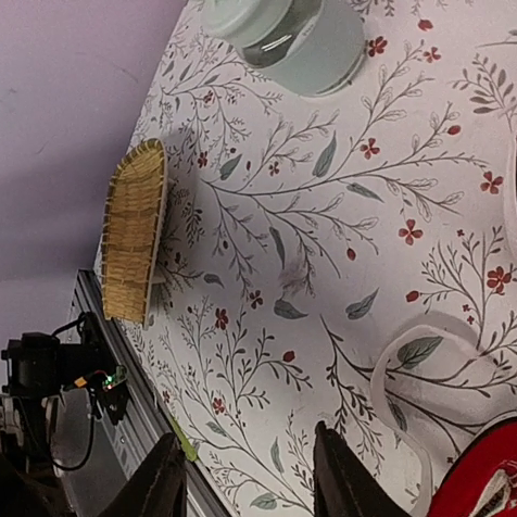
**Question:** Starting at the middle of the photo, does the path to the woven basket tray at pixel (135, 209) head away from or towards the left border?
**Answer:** Towards.

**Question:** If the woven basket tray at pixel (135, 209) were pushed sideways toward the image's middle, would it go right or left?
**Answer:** Right.

